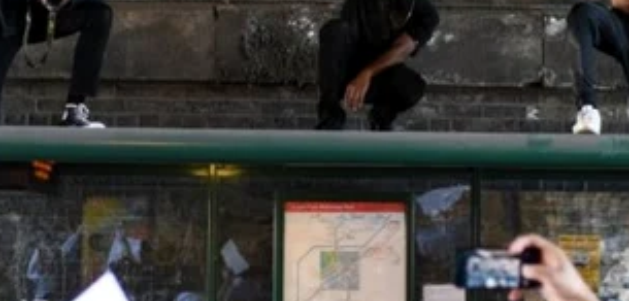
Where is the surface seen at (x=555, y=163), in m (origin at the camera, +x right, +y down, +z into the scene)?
(1.10, 0.06, 6.88)

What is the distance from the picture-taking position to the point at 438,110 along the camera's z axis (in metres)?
10.0

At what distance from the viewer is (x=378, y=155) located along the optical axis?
22.3 feet

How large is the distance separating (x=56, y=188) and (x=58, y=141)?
1.57 feet

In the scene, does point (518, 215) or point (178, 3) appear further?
point (178, 3)

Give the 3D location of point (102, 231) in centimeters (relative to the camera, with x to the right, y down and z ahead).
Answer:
(-100, 38, 711)

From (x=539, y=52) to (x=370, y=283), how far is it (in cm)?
344

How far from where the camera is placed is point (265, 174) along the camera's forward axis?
7070 mm

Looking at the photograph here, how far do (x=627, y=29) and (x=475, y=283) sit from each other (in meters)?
5.02

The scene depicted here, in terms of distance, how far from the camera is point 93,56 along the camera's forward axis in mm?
7822

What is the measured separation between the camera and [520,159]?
6860mm

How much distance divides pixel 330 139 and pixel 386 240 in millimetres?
593

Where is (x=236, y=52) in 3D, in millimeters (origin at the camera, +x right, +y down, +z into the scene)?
(-511, -639, 9853)

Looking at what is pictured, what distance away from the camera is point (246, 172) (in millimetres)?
7071

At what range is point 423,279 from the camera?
6.98 metres

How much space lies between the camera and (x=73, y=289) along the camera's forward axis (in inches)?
280

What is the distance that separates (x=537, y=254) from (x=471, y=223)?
3919 millimetres

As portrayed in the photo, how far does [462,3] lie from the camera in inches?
396

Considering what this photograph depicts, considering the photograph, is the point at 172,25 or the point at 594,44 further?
the point at 172,25

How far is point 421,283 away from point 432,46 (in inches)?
126

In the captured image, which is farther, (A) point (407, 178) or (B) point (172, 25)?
(B) point (172, 25)
